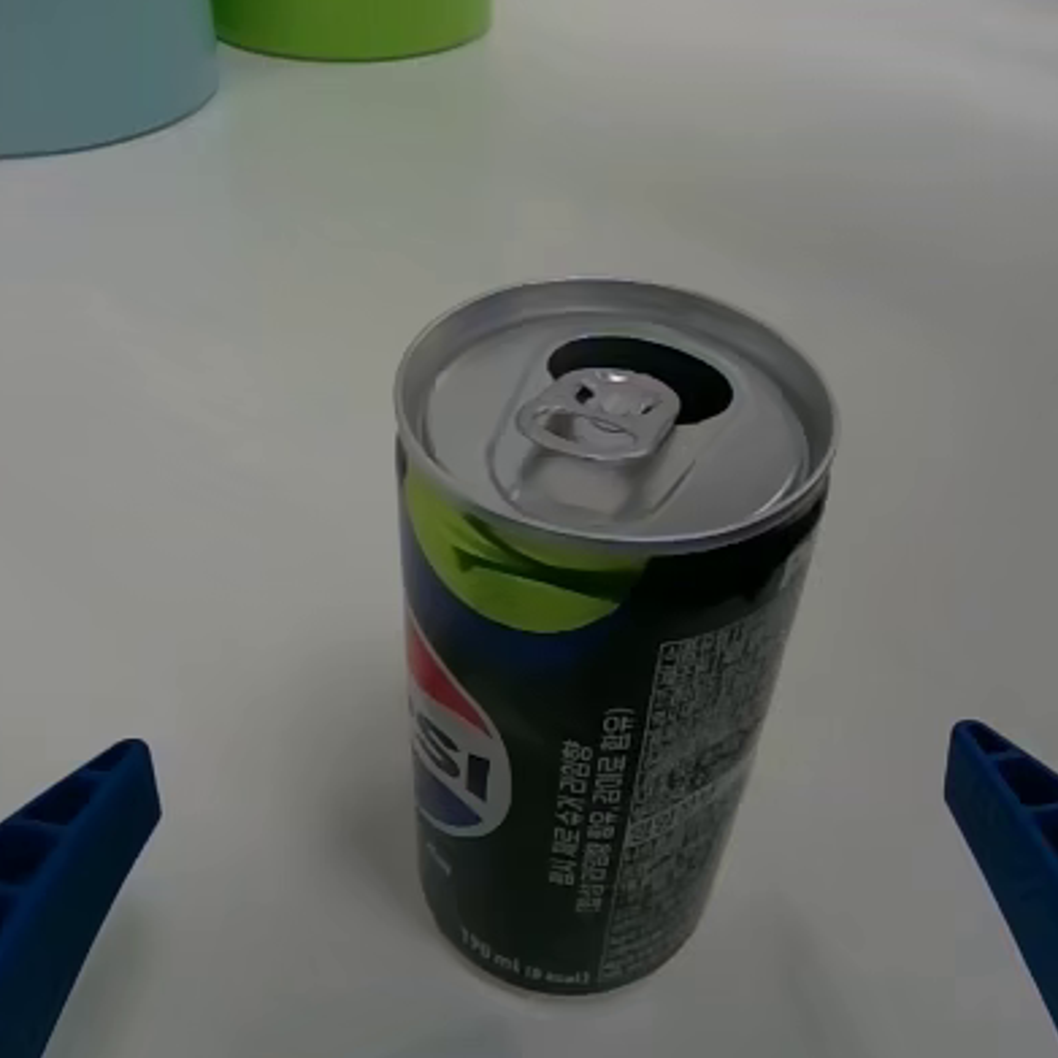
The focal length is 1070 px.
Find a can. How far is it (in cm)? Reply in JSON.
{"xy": [607, 550], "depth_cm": 10.9}
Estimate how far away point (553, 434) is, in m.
0.124
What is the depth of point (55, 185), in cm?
38.6
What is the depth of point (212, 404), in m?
0.287
